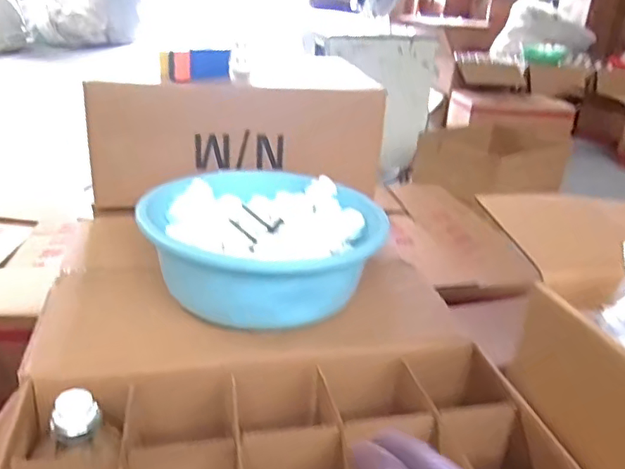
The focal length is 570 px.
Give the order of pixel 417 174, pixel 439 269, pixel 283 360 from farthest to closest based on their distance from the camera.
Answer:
pixel 417 174
pixel 439 269
pixel 283 360

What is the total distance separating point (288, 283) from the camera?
75.2 cm

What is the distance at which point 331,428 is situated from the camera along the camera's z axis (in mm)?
634

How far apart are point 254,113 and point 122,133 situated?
0.25 metres

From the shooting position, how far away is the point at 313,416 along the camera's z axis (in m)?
0.76

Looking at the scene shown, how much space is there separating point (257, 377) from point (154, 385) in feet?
0.46

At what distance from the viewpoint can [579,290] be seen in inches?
33.30

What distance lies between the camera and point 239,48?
1.19 m

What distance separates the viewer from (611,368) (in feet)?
1.89

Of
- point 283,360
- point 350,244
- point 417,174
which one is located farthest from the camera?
point 417,174

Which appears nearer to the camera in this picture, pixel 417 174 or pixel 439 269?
pixel 439 269

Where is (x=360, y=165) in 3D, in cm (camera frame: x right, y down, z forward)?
(10.0, -14.2, 116.8)

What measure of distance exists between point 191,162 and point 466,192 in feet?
5.29

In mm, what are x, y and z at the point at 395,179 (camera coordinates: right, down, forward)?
(395, -261, 2673)

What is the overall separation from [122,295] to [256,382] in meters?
0.24

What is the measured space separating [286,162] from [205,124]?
0.17m

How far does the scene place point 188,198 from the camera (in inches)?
34.91

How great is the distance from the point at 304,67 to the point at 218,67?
0.21 m

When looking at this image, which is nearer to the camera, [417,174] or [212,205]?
[212,205]

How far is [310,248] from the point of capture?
2.811 feet

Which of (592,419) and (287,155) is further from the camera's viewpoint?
(287,155)

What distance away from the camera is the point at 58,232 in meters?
1.37

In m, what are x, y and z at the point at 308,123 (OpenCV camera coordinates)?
(-0.008, -0.216, 1.102)
